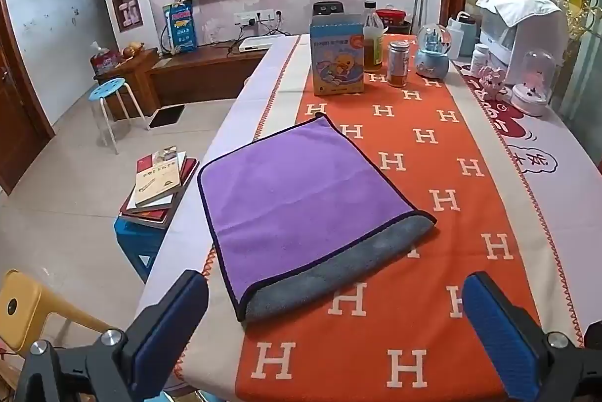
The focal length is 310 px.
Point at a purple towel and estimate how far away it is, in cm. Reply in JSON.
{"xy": [294, 199], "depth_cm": 47.5}
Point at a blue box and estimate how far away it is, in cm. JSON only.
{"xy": [337, 60], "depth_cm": 65.9}
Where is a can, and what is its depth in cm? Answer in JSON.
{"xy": [399, 64], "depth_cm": 70.7}
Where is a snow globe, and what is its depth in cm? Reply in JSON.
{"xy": [431, 53], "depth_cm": 74.0}
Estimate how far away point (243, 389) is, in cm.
27.7
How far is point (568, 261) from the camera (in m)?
0.36
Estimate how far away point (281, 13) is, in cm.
213.3
